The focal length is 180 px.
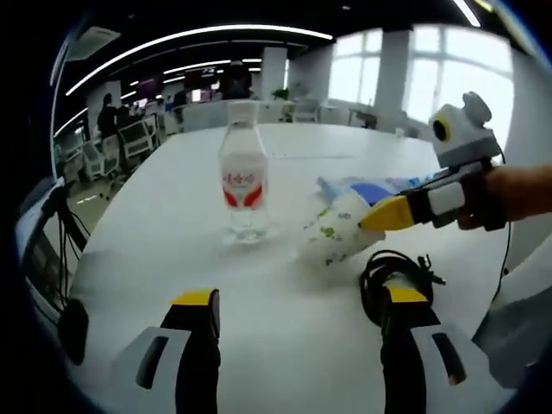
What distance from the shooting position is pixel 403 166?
1.911 feet

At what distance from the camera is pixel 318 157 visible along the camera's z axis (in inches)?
21.10

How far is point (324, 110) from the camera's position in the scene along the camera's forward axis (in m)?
2.949

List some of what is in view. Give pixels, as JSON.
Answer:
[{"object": "black cable", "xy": [392, 267]}]

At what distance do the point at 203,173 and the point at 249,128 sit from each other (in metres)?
0.305

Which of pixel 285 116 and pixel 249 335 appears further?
pixel 285 116

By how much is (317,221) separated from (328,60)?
5044mm

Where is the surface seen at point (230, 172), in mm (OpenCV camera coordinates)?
(-65, -41, 177)

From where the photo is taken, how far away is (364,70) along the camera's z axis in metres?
2.560

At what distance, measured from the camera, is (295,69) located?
15.300 ft

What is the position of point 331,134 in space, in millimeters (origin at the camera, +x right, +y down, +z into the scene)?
(186, -394, 845)

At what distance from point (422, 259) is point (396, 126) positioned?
5.138ft

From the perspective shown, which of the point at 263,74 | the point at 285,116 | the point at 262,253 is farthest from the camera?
the point at 263,74

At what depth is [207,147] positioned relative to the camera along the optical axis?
1.926ft

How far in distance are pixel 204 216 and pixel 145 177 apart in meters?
0.322

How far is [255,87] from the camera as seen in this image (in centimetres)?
444.9

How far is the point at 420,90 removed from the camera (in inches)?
66.42

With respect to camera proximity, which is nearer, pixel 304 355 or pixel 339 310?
pixel 304 355
